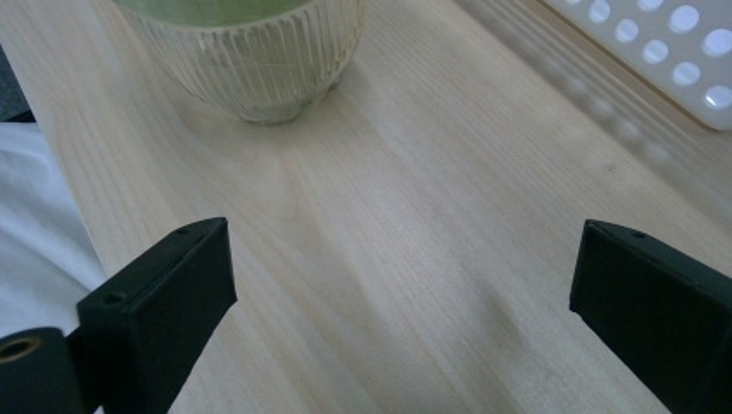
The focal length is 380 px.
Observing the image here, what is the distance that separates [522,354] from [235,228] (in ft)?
0.346

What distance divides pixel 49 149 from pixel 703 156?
25.9cm

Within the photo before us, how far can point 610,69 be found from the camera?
16.4 cm

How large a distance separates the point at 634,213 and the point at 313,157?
12.2 cm

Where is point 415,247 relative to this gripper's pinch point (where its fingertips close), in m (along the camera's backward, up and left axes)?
(-0.020, -0.008, -0.009)

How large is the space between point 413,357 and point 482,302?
0.029 m

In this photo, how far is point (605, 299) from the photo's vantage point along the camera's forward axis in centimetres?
8.1

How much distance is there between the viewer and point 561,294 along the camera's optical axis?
0.414 feet

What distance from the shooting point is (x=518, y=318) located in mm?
123

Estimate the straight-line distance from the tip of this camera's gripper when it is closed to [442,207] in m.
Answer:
0.033

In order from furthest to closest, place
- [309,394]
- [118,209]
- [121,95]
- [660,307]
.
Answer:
[121,95]
[118,209]
[309,394]
[660,307]

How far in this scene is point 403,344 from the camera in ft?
0.393

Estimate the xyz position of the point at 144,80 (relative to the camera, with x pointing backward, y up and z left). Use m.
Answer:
(-0.163, 0.055, 0.096)

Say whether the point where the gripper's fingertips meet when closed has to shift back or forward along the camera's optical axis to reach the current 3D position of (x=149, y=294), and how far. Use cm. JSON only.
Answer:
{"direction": "back", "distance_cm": 5.3}

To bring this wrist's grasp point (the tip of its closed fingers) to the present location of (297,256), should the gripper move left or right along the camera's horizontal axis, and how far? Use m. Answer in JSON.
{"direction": "left", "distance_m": 0.032}

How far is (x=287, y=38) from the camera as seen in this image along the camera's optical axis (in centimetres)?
10.6

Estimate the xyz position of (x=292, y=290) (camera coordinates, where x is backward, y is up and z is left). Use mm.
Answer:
(-126, -28, 24)

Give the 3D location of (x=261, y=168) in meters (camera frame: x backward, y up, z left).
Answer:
(-0.145, 0.015, 0.040)

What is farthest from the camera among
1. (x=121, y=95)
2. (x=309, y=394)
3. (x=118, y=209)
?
(x=121, y=95)

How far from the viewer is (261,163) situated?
14.6 centimetres

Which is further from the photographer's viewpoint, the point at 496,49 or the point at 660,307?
the point at 496,49

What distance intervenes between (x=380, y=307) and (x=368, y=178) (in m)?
0.048

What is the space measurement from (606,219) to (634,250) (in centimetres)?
7.3

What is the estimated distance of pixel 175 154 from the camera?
148 mm

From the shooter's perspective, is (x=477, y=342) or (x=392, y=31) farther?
(x=392, y=31)

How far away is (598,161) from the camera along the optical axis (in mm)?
146

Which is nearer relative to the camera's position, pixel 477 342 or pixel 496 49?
pixel 477 342
